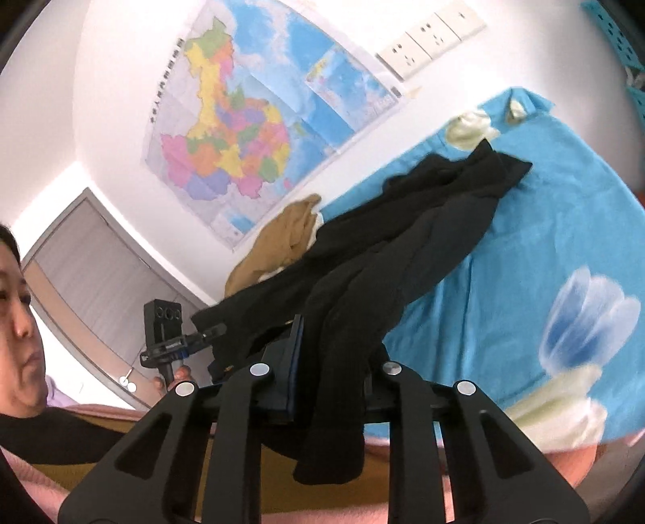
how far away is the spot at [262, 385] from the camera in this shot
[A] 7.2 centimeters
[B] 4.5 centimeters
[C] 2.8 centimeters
A
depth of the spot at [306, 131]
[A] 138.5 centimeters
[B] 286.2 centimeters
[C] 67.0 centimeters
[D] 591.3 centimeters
C
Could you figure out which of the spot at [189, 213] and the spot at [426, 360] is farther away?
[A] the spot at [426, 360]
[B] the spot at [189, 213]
B
